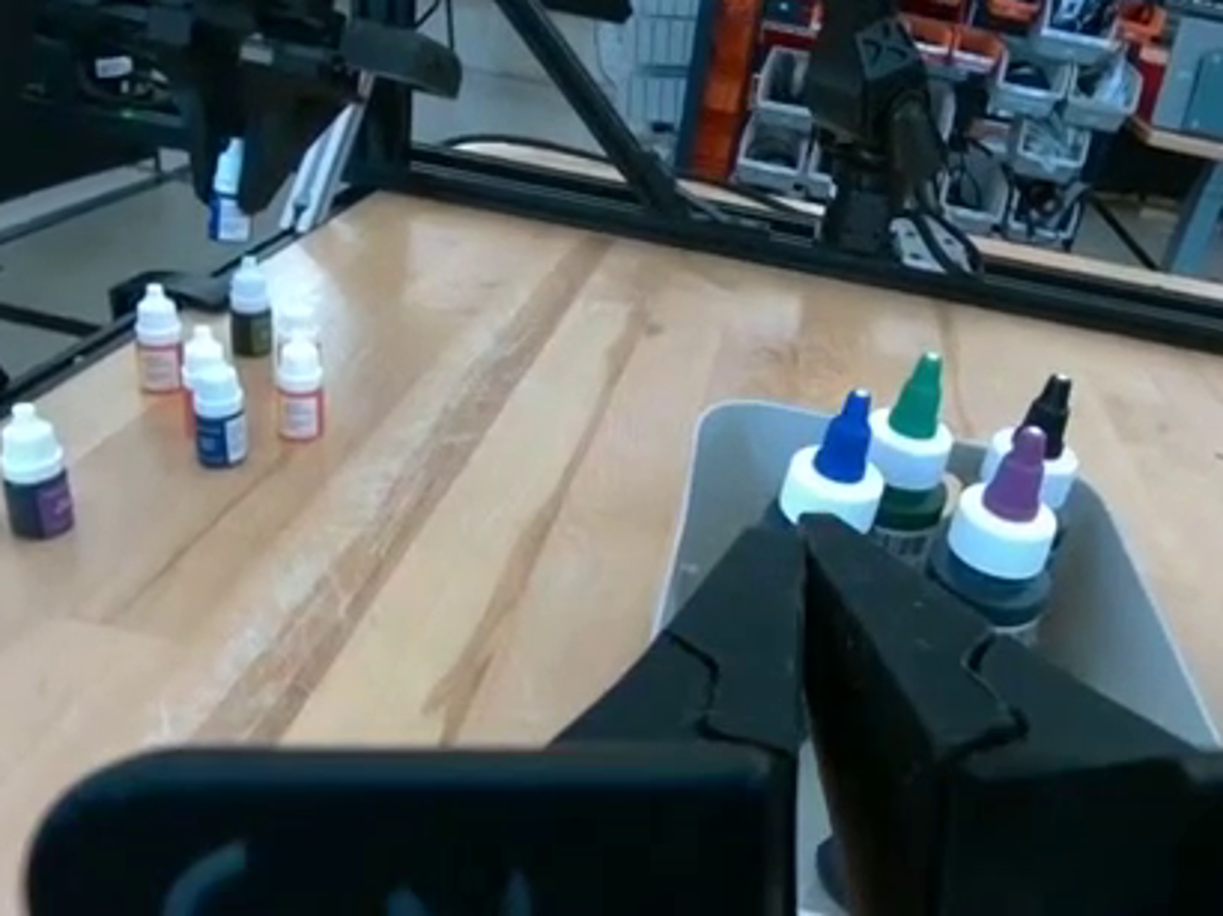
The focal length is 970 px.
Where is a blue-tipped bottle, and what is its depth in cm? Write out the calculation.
Location: (833, 481)
Endpoints: (804, 450), (880, 478)
Size in pixels = sqrt((880 - 804)**2 + (478 - 450)**2) = 81 px
Physical size ~ 2.3 cm
Depth = focal length * physical size / size in pixels = 970 * 2.3 / 81 = 27.5 cm
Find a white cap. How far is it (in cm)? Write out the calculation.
Location: (31, 449)
Endpoints: (31, 404), (31, 481)
Size in pixels = 481 - 404 = 77 px
Physical size ~ 2.6 cm
Depth = focal length * physical size / size in pixels = 970 * 2.6 / 77 = 32.8 cm
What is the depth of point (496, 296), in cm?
58.2
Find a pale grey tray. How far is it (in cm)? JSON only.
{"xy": [1105, 642], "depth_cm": 27.5}
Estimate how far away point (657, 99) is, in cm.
271.2
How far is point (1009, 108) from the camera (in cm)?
210.9
